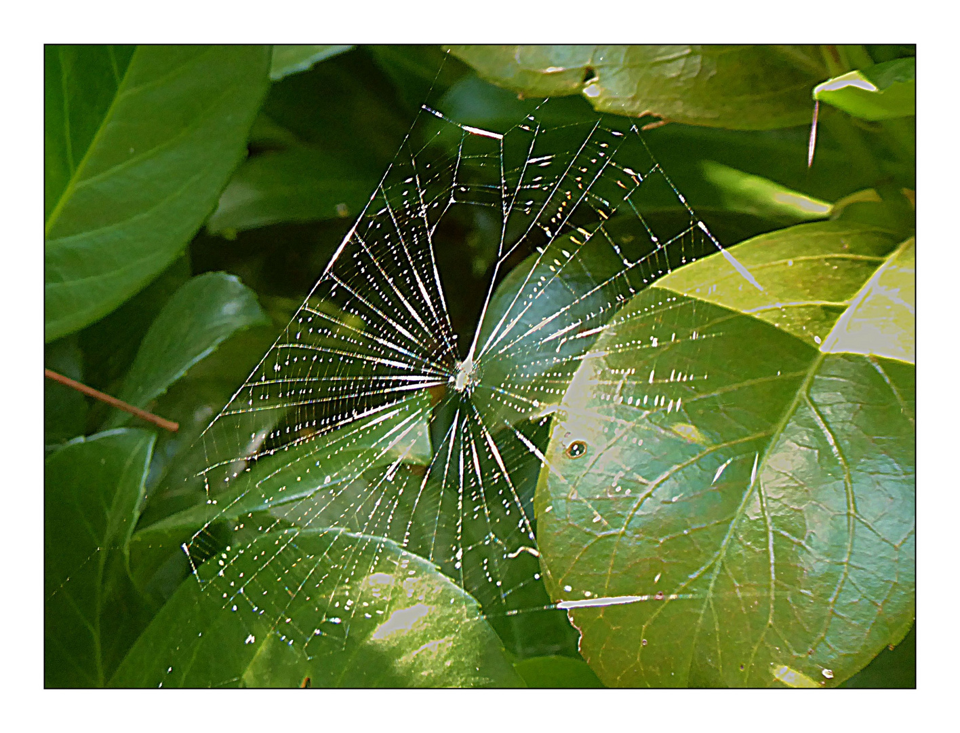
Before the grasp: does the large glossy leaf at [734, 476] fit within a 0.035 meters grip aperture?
No
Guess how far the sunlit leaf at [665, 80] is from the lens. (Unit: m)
Around 0.290 meters
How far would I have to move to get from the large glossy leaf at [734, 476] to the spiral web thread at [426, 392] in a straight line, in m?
Around 0.082 meters
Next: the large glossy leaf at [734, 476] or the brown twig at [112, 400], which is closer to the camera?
The large glossy leaf
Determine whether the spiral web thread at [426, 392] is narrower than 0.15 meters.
Yes
